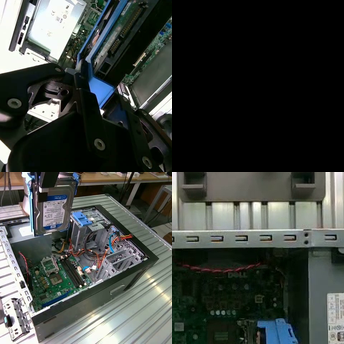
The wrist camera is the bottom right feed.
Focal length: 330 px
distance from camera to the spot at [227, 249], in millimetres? Around 310 millimetres.
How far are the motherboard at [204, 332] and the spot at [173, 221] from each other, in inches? Close to 6.3 inches.
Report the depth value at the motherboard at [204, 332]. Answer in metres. Depth: 0.451 metres.
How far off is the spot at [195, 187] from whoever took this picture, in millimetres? Roughly 429 millimetres.
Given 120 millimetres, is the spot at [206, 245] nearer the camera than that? no
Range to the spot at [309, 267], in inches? 12.5 inches, roughly.
